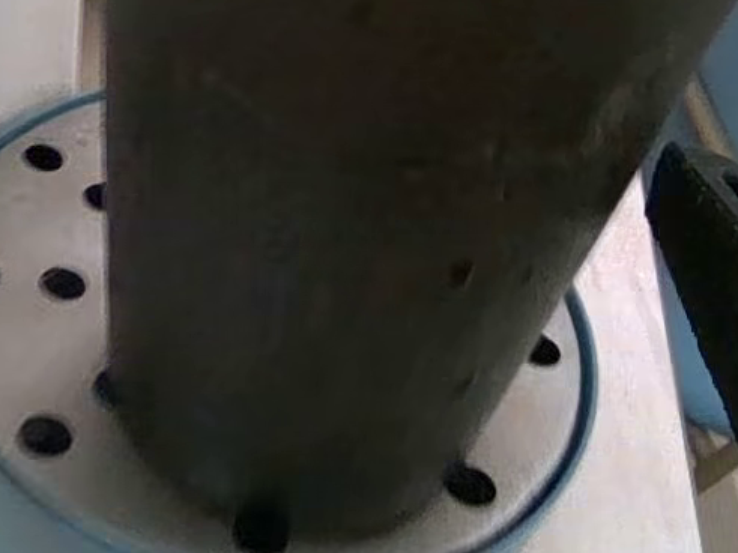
How much distance separates the camera from pixel (585, 531) (m)?
=> Its depth is about 0.24 meters.
Say the depth of pixel (717, 262). Measure in m.
=> It's roughly 0.12 meters from the lens.
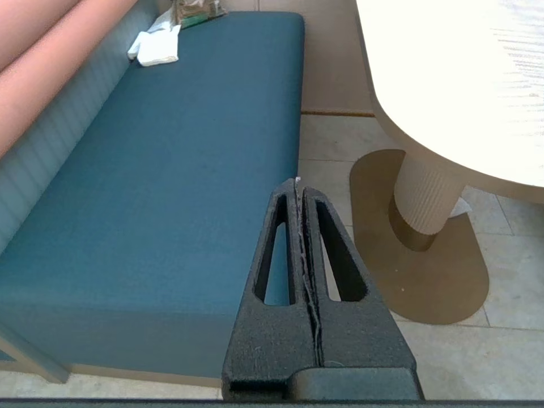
How much distance separates the camera from pixel (121, 198) (m)?
=> Its depth is about 0.71 meters.
Say the depth of pixel (326, 89). Measure in m.
=> It's roughly 1.62 meters from the lens.
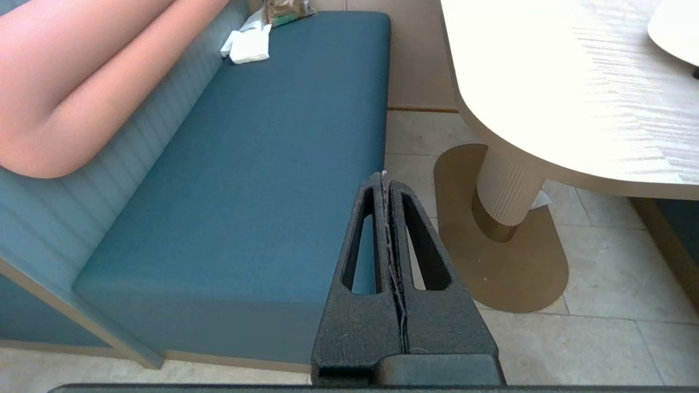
How much distance separates the camera from pixel (540, 28) (m)?
=> Its depth is about 0.56 meters.
Say the depth of pixel (131, 46). Measure in m.
=> It's roughly 0.64 meters from the lens.
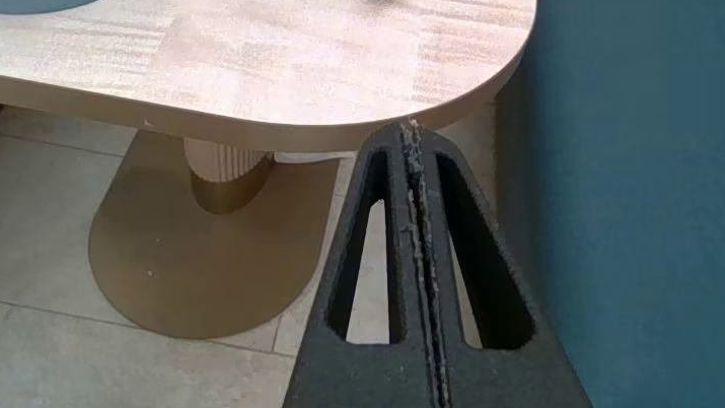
How much distance separates the camera from pixel (159, 252) (m)?
=> Its depth is about 1.09 meters.
Say the depth of pixel (215, 100). Measure in m.
=> It's roughly 0.31 meters from the lens.
